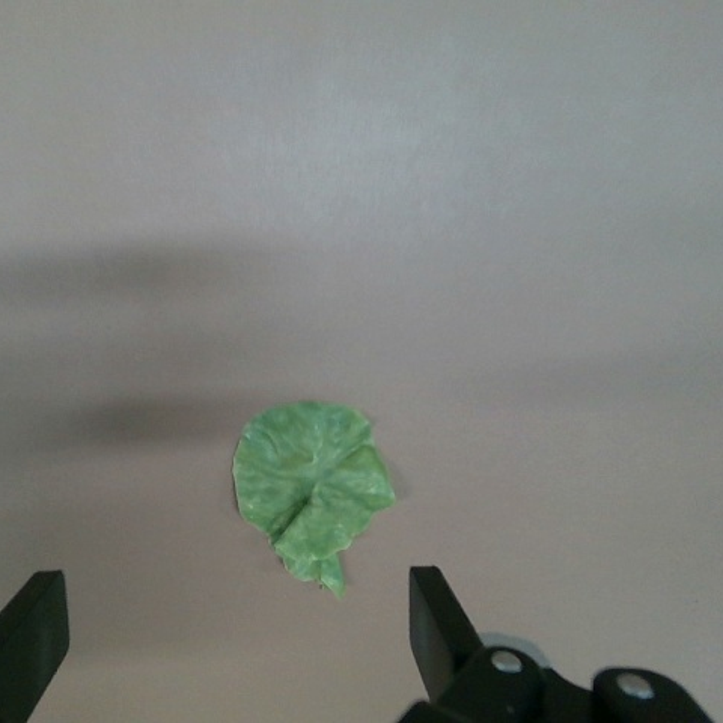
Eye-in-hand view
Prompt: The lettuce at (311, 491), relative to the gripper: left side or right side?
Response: right

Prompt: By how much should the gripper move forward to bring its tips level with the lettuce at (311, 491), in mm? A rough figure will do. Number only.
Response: 226

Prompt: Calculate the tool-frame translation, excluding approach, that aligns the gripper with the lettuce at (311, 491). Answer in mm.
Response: 36 right, 53 down

